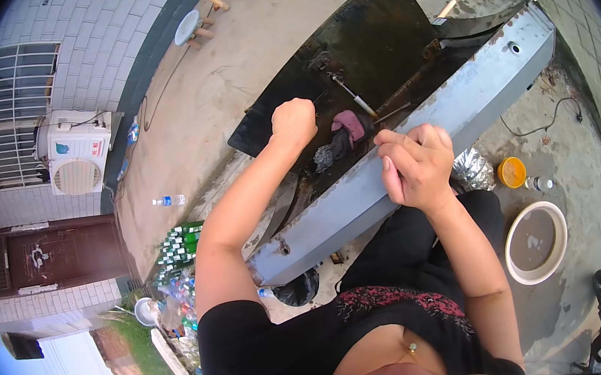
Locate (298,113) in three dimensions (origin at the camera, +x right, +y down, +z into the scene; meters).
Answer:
(-0.003, -0.120, 0.356)

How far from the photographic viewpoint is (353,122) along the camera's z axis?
1.835 ft

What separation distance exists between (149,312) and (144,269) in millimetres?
730

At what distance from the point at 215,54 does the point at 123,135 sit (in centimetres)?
176.2

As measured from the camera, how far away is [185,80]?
1.332 m

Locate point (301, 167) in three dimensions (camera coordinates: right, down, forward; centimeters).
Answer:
(0.4, -6.3, 72.4)

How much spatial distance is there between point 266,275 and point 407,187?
0.296m

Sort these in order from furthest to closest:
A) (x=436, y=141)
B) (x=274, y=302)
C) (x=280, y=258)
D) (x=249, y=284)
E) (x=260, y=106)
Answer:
(x=274, y=302), (x=260, y=106), (x=280, y=258), (x=249, y=284), (x=436, y=141)

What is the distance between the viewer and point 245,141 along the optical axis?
567mm

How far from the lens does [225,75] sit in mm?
1081

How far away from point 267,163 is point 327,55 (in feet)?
1.043

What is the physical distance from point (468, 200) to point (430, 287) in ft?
0.831

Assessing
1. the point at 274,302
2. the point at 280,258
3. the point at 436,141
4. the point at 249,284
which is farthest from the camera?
the point at 274,302

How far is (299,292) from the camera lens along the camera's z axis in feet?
3.328

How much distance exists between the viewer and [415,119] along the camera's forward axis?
240mm

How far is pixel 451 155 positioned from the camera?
0.730ft

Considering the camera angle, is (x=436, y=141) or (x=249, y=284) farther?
(x=249, y=284)

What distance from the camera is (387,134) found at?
0.242 metres

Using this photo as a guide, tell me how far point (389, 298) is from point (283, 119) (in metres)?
0.308

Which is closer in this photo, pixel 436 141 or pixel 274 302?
pixel 436 141

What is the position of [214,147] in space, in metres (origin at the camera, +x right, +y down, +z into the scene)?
(-0.450, -0.212, 1.125)

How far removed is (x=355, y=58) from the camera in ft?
1.577
